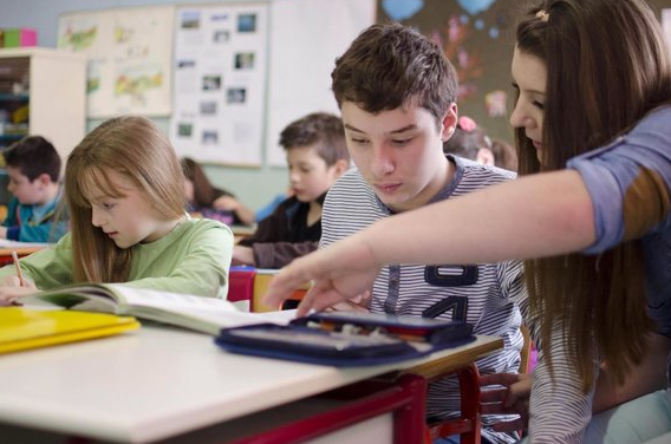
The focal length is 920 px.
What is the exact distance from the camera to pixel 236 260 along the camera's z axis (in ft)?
10.3

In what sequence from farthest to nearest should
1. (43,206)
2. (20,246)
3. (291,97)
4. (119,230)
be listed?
(291,97)
(43,206)
(20,246)
(119,230)

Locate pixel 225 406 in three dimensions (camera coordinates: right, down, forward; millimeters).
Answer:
(-86, 143, 712)

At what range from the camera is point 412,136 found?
1577mm

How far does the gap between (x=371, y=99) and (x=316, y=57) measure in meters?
3.91

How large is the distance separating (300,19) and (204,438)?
4834mm

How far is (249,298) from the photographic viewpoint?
85.6 inches

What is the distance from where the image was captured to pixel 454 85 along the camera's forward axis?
172 centimetres

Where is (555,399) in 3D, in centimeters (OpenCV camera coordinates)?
(30, 24, 126)

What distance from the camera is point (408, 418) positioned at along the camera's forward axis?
1005 mm

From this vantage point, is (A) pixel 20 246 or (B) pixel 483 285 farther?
(A) pixel 20 246

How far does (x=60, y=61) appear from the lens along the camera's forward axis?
6181 mm

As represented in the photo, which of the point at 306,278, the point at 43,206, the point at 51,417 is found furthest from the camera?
the point at 43,206

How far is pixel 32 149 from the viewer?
15.0 feet

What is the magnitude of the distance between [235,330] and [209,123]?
4898 mm

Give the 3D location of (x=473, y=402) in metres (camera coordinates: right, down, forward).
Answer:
(0.20, 0.26, 1.33)

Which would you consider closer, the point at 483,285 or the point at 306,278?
the point at 306,278

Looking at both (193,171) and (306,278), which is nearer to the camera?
(306,278)

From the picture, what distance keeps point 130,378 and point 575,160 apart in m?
0.48

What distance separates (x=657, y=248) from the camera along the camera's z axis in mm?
1106

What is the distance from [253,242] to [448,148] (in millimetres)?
1046

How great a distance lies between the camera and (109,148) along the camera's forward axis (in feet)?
6.30

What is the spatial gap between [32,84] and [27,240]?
2495mm
